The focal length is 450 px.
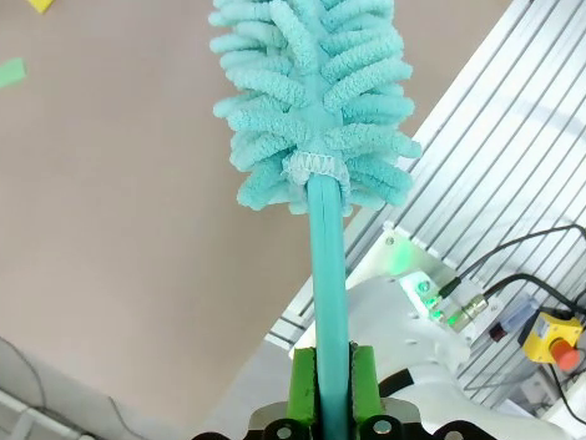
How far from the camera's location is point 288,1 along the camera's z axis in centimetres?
15.0

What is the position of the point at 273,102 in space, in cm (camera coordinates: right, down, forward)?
(-0.6, -3.7, 14.0)

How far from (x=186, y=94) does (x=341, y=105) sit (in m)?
0.262

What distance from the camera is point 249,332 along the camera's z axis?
0.459 meters

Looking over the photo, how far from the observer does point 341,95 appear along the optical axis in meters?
0.136

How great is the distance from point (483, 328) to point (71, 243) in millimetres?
571

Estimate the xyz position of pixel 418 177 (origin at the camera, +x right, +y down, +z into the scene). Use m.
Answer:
(0.159, -0.055, 0.560)

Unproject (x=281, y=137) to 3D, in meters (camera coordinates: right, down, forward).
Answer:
(-0.004, -0.025, 0.137)

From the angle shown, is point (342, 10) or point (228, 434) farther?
point (228, 434)

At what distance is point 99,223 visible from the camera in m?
0.403

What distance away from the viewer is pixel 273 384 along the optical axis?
157.3 centimetres

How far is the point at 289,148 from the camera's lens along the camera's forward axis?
14.1 cm

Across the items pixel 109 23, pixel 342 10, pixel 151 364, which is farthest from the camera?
pixel 151 364

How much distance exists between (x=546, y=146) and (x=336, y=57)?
532 mm

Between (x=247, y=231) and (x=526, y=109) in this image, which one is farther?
(x=526, y=109)

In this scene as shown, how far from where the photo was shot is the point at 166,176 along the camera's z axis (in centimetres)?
39.2

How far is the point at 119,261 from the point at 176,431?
1516 millimetres

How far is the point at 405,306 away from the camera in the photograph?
0.537 metres

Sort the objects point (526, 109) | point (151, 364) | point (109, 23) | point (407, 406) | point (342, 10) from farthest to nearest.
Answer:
point (526, 109) → point (151, 364) → point (109, 23) → point (342, 10) → point (407, 406)

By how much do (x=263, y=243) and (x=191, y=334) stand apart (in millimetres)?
130

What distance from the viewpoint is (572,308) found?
2.094 ft

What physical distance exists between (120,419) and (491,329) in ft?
5.110

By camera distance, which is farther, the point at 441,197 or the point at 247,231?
the point at 441,197
